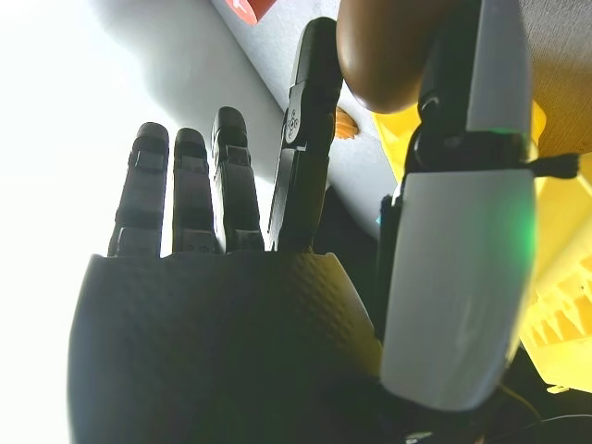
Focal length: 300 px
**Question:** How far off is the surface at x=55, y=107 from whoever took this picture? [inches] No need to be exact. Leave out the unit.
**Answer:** 11

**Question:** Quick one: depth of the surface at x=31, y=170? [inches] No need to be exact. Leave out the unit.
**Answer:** 12

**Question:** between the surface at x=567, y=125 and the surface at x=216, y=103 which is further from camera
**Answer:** surface at x=216, y=103

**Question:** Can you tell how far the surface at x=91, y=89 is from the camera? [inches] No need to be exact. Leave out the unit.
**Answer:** 12

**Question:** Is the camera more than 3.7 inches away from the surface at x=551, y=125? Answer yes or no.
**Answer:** Yes

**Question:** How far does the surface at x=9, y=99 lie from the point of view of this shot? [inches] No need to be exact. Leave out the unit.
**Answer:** 10

